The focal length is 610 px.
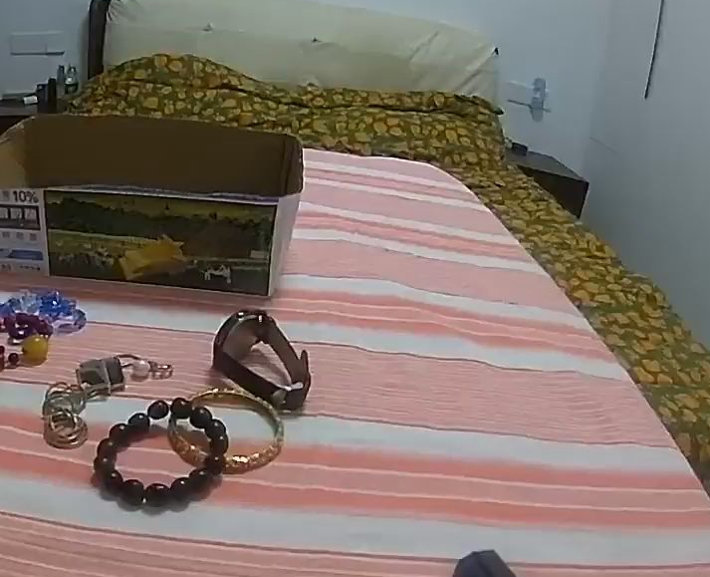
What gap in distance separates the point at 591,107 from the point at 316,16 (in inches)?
56.69

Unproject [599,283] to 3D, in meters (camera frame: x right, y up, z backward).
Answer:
(0.627, 0.029, -1.469)

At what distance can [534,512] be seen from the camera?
332mm

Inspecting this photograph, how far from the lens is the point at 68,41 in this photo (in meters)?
2.359

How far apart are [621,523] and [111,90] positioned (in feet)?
7.383

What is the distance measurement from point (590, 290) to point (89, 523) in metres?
1.360

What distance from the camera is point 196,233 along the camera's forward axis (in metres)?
0.460

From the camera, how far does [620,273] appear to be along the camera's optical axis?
155.8 centimetres

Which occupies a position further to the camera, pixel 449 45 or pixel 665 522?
pixel 449 45

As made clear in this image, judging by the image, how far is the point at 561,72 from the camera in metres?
2.762

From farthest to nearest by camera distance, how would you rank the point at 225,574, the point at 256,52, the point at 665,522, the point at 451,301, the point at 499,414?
1. the point at 256,52
2. the point at 451,301
3. the point at 499,414
4. the point at 665,522
5. the point at 225,574

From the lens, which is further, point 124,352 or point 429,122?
point 429,122

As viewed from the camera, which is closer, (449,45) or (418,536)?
(418,536)

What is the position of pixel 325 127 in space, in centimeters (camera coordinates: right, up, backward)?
(-9.1, 60.0, -223.5)

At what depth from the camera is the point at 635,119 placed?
2.549 meters

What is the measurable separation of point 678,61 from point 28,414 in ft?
8.903

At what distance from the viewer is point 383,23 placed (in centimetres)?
242.5

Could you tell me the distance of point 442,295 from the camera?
1.821ft

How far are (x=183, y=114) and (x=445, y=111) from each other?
1.059 m

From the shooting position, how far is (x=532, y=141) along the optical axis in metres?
2.906

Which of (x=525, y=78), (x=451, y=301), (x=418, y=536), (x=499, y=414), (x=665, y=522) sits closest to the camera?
(x=418, y=536)

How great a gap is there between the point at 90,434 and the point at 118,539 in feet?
0.264

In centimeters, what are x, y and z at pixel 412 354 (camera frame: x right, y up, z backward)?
(4.4, -4.8, -45.7)
